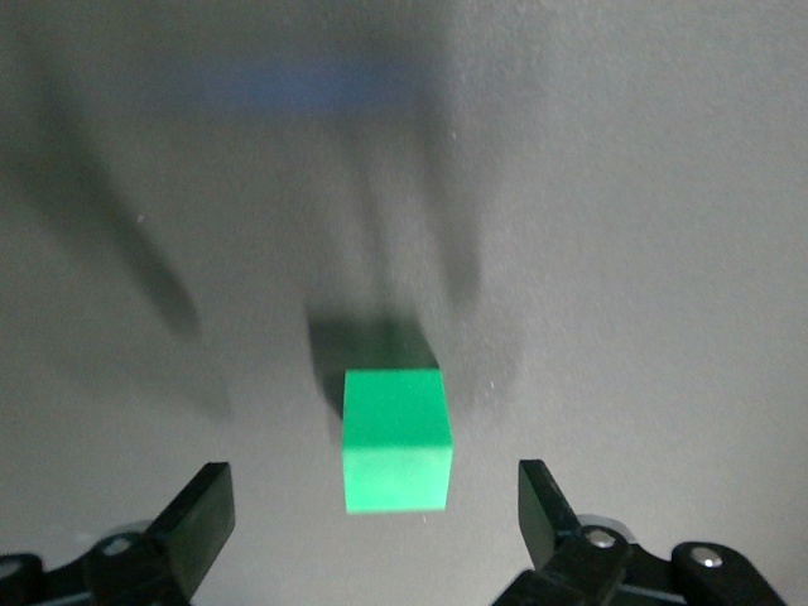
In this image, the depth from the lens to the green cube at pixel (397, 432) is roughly 15.5 cm.
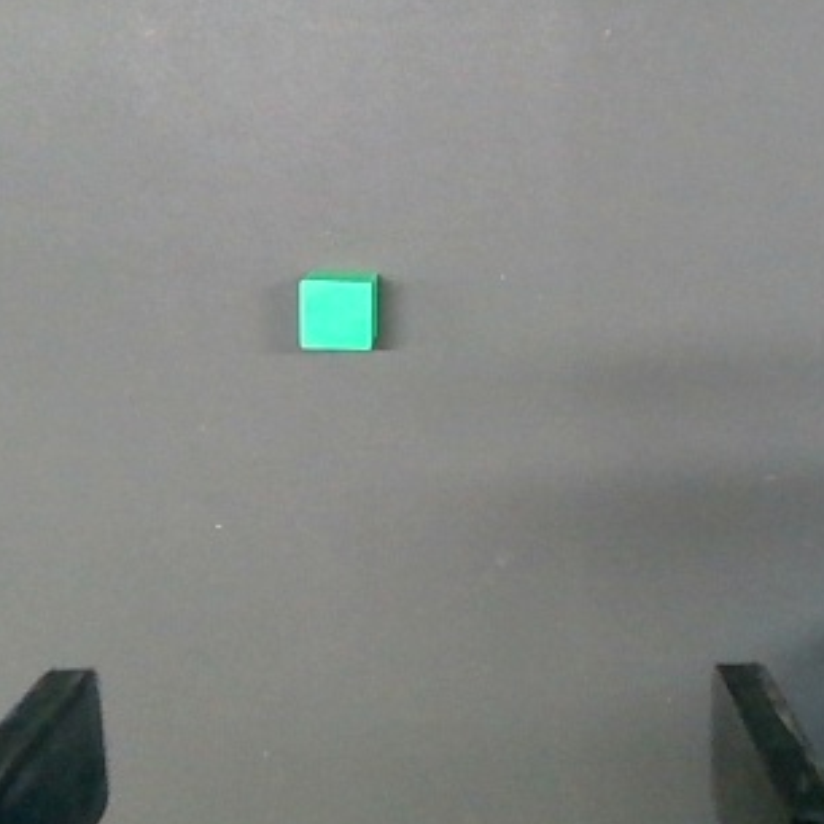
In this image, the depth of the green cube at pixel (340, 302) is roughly 52.6 cm.
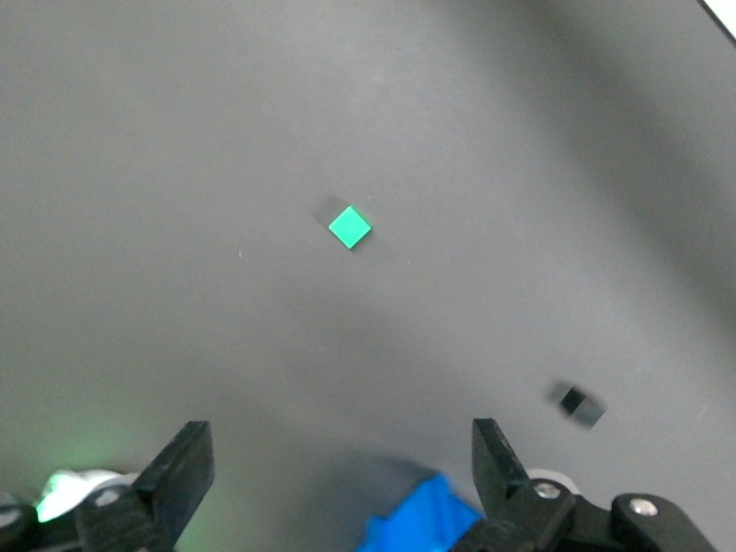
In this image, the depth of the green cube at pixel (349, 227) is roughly 51.8 cm.
